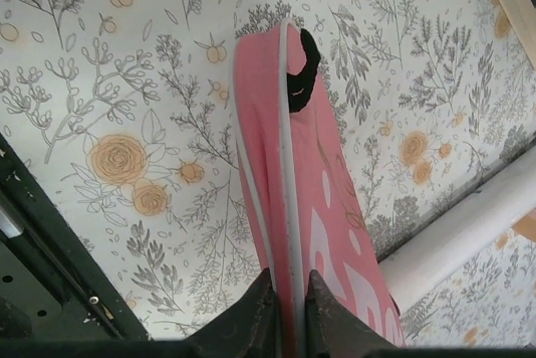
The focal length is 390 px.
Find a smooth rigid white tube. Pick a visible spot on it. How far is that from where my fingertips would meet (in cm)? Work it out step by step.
Where the fingertips would meet: at (290, 275), depth ~ 14.9 cm
Smooth rigid white tube: at (469, 227), depth ~ 48.1 cm
Ahead = object depth - fingertip depth = 48.1 - 14.9 = 33.2 cm
Right of the fingertips ~ 21.6 cm
Down from the fingertips ~ -1.5 cm
Total distance = sqrt(ahead**2 + right**2 + down**2) = sqrt(33.2**2 + 21.6**2 + (-1.5)**2) = 39.6 cm
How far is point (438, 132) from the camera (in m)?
0.445
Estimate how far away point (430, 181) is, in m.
0.479
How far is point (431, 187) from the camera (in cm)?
48.5
